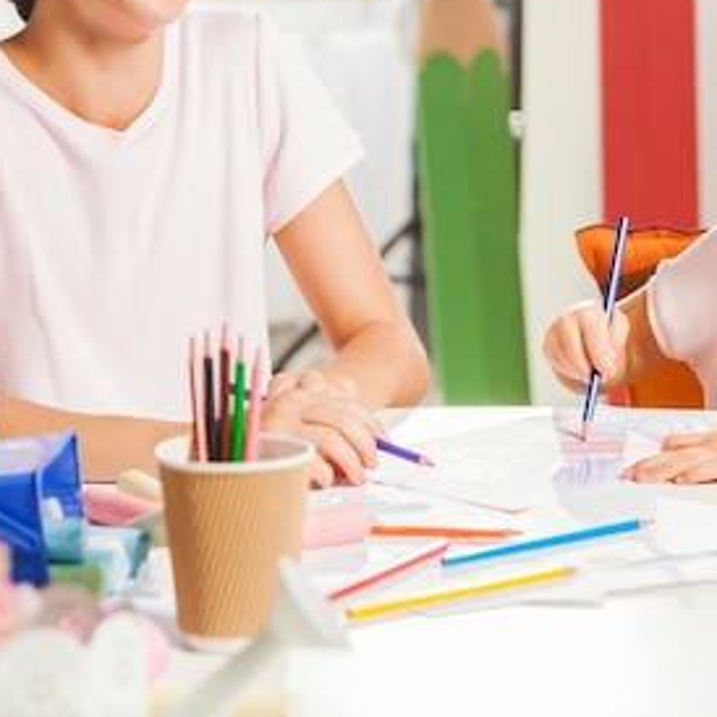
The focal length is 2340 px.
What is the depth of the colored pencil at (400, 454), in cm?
158.0
